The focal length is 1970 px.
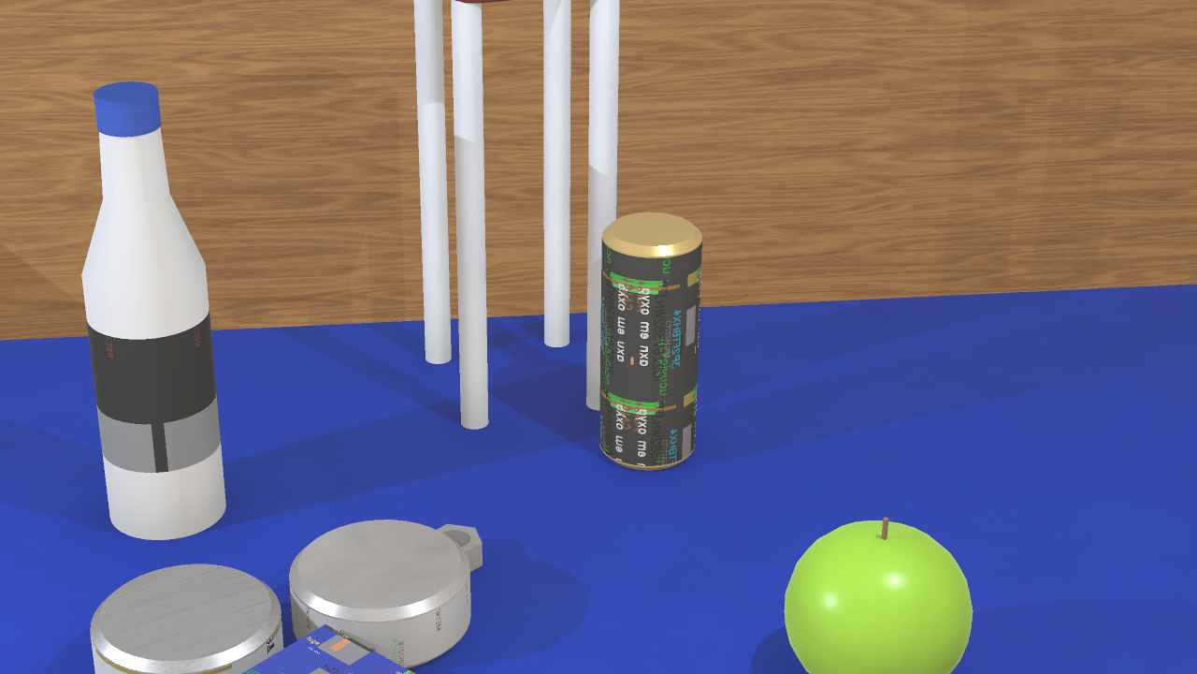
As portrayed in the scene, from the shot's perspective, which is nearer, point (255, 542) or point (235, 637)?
point (235, 637)

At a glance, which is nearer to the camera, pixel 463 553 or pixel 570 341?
pixel 463 553

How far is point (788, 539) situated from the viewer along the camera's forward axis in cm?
101.5

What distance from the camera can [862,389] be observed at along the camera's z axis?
1.163 metres

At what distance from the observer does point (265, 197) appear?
53.95 inches

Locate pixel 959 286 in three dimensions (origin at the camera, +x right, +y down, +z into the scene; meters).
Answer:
(0.270, -0.037, 1.473)

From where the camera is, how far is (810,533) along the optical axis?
1.021 metres

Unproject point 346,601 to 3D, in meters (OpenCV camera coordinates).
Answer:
(-0.115, 0.121, 0.899)

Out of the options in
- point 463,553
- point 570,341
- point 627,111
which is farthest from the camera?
point 627,111

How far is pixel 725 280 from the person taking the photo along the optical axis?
1.445 meters

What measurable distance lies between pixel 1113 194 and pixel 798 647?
0.692m

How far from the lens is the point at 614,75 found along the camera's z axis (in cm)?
104.9

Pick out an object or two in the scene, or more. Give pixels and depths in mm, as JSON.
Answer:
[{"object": "bottle", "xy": [150, 334], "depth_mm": 957}]

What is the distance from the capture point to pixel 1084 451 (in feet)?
3.609

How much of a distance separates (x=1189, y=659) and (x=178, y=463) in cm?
50.2

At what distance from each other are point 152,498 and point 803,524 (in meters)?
0.335

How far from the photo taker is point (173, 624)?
0.881 m

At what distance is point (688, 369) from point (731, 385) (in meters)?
0.116
